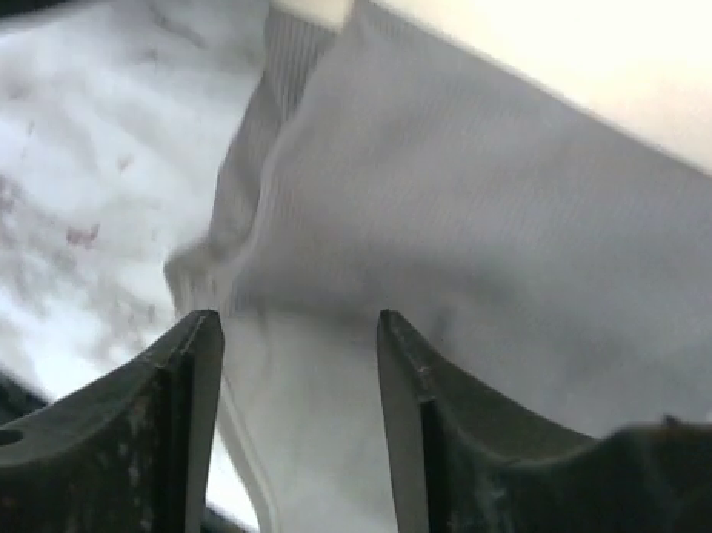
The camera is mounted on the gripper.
Depth reading at pixel 352,254, in millimeters?
Answer:
175 millimetres.
Please verify whether the lens is less than 90 millimetres from pixel 665,36.
Answer:
No.
Using depth, how far is pixel 515,142 from pixel 655,304, in millimeters?
Answer:
56 millimetres.
